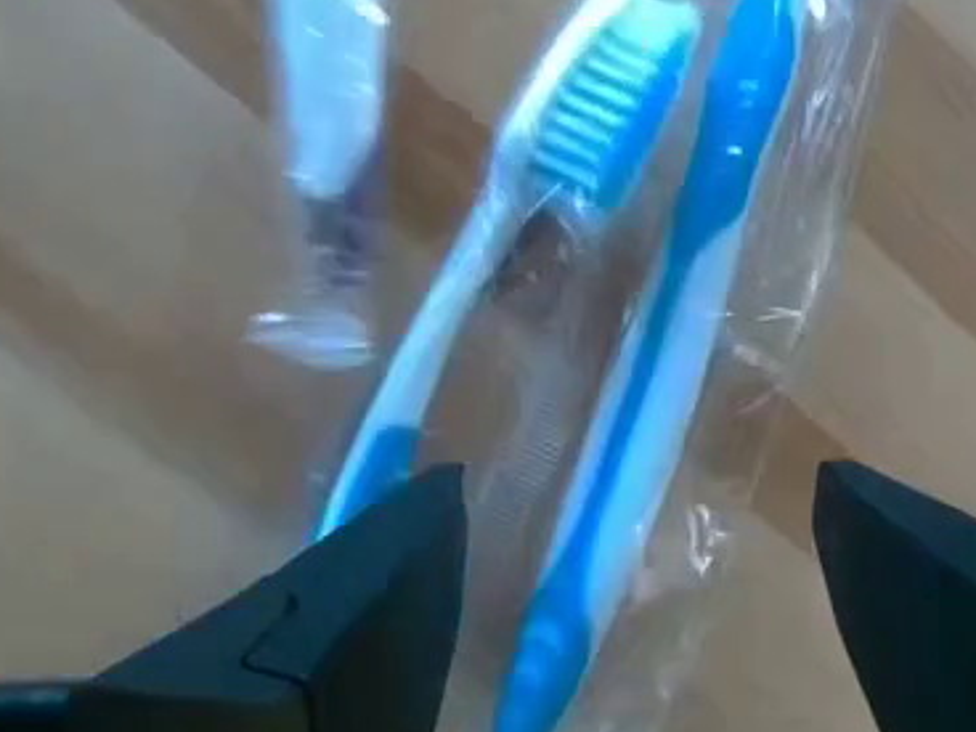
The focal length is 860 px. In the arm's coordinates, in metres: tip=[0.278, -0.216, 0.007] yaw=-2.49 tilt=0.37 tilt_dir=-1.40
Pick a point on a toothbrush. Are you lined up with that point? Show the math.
Toothbrush: at (637, 436)
Spot straight below the gripper: (656, 490)
Offset right in the picture ~ -0.004 m
Offset up in the picture ~ 0.008 m
Picture right, in the arm's axes = (cos(yaw), sin(yaw)) = (cos(-2.49), sin(-2.49)) = (-0.795, -0.606)
Picture up, in the arm's axes = (-sin(yaw), cos(yaw)) = (0.606, -0.795)
Move = offset right * picture right + offset up * picture up = -0.004 * (-0.795, -0.606) + 0.008 * (0.606, -0.795) = (0.008, -0.004) m
Target = tip + move = (0.278, -0.216) + (0.008, -0.004) = (0.286, -0.220) m
Length of the move = sqrt(0.008**2 + (-0.004)**2) = 0.009 m
Lined up (within 0.02 m)? 0.009 < 0.02, so yes
